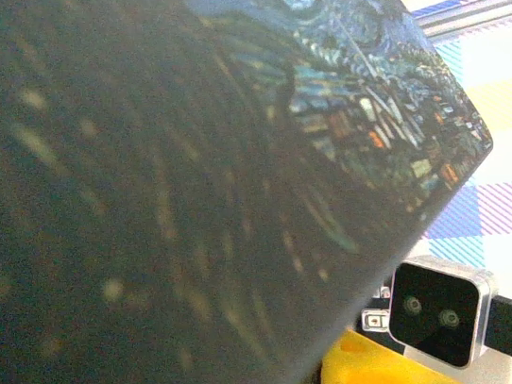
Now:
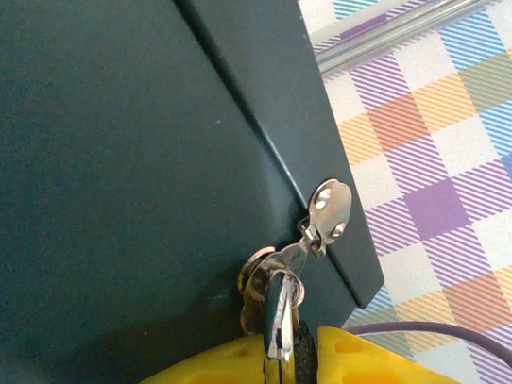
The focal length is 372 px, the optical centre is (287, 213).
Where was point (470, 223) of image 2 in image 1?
out of view
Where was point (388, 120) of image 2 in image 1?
out of view
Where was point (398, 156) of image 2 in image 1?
out of view
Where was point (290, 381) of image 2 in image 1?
moved
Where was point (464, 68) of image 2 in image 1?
out of view
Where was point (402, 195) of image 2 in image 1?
out of view
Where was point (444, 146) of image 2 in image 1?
out of view
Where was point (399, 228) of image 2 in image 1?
out of view
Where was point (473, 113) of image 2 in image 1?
out of view
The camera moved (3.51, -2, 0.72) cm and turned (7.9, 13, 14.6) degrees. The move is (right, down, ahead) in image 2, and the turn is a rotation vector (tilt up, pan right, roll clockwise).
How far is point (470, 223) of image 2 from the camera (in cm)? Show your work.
In image 1: out of view, so can't triangulate
Depth ≈ 64.2 cm
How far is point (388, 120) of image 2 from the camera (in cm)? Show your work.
In image 1: out of view, so can't triangulate
Depth ≈ 69.7 cm
